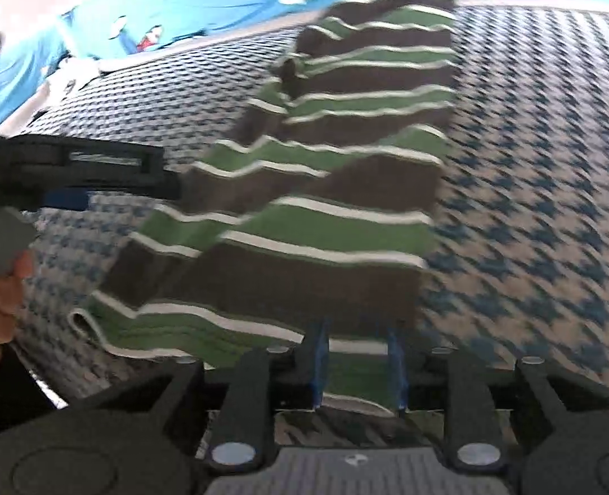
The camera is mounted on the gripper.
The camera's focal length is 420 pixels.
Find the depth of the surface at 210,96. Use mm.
approximately 445 mm
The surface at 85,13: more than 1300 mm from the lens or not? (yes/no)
no
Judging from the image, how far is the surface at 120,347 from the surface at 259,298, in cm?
approximately 8.8 cm
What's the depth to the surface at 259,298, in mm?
approximately 202 mm
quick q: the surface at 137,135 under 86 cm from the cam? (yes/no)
yes
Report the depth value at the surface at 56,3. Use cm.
approximately 109.3 cm
